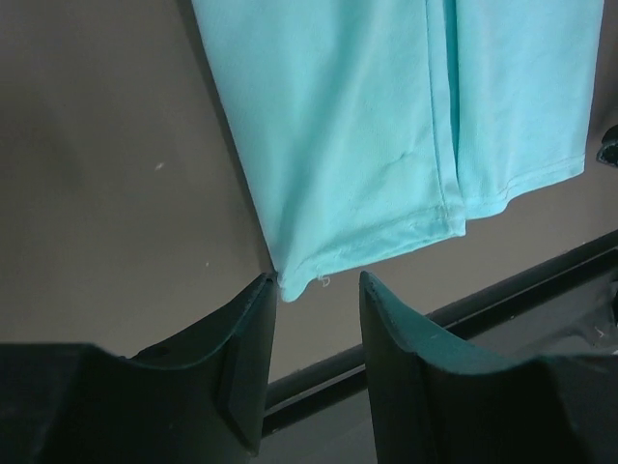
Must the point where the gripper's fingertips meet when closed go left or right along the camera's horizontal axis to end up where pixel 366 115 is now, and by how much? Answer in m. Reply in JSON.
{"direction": "right", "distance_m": 0.024}

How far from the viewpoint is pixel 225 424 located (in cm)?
7.5

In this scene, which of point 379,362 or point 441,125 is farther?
point 441,125

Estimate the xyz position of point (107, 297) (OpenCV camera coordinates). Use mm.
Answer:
(-94, 29, 171)

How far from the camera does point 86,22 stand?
0.131 meters

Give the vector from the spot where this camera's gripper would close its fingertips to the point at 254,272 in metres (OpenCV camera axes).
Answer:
(-0.032, 0.001, 0.046)

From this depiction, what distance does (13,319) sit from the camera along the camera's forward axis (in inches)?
6.24

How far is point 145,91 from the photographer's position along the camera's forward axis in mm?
146

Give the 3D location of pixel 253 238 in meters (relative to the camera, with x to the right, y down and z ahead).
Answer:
(-0.030, 0.003, 0.188)

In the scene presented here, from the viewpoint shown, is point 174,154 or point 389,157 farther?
point 389,157

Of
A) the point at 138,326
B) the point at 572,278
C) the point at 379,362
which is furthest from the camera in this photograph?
the point at 572,278

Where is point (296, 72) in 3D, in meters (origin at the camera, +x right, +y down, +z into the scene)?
(-0.007, -0.068, 0.158)

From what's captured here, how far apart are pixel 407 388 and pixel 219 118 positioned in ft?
0.435

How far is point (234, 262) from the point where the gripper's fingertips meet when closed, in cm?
5.7

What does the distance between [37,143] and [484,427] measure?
0.543 feet

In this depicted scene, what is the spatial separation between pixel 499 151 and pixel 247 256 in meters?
0.152

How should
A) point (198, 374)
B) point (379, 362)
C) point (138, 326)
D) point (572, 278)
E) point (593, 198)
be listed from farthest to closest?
point (572, 278) > point (593, 198) > point (138, 326) > point (379, 362) > point (198, 374)

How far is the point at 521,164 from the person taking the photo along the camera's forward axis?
228mm

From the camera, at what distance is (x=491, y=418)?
4.4 cm

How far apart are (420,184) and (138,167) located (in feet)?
0.445

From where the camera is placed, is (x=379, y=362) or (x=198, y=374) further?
(x=379, y=362)

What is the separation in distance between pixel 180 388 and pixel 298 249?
0.135 metres

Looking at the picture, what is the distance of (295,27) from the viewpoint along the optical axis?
152 millimetres

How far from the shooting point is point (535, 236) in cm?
27.5

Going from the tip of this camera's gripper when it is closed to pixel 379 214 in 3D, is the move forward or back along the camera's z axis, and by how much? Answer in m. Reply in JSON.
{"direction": "forward", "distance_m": 0.049}

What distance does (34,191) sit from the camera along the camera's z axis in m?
0.144

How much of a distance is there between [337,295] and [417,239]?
57mm
